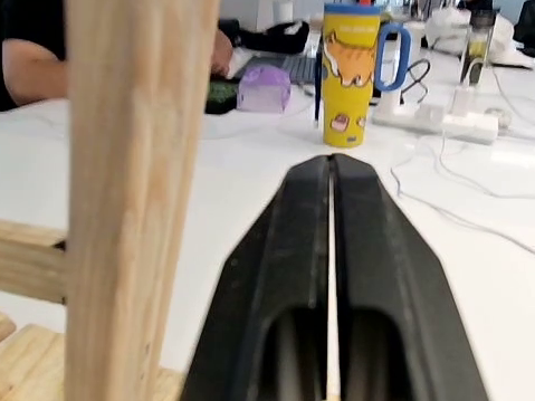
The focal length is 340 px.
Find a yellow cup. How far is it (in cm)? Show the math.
Location: (350, 85)
Opposite edges: (341, 146), (353, 5)
Size in pixels = sqrt((353 - 341)**2 + (146 - 5)**2) = 142 px
Actual size ~ 20.6 cm
Depth = focal length * actual size / size in pixels = 340 * 20.6 / 142 = 49.3 cm
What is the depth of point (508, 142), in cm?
58.7
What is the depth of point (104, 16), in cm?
7.1
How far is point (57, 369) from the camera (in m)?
0.188
